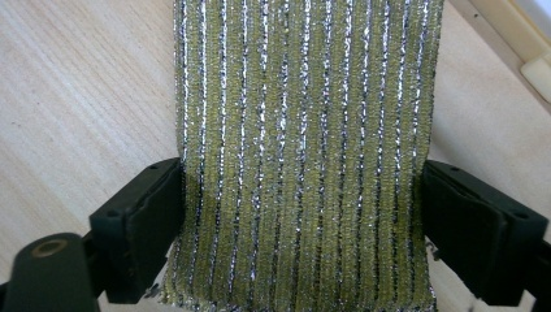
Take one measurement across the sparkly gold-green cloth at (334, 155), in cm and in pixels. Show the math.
Physical size ≈ 7.2 cm
Edges: (181, 152), (424, 157)
Apparent size = √((424 − 181)² + (157 − 152)²) = 243 px
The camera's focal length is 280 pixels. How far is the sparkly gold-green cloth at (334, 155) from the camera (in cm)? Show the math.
Distance from the camera = focal length × physical size / apparent size = 280 × 7.2 / 243 = 8.3 cm
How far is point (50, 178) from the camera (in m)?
0.105
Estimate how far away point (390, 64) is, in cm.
8.1
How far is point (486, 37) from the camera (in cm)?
10.7
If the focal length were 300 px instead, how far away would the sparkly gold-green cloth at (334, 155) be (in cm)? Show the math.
Distance from the camera = focal length × physical size / apparent size = 300 × 7.2 / 243 = 8.9 cm
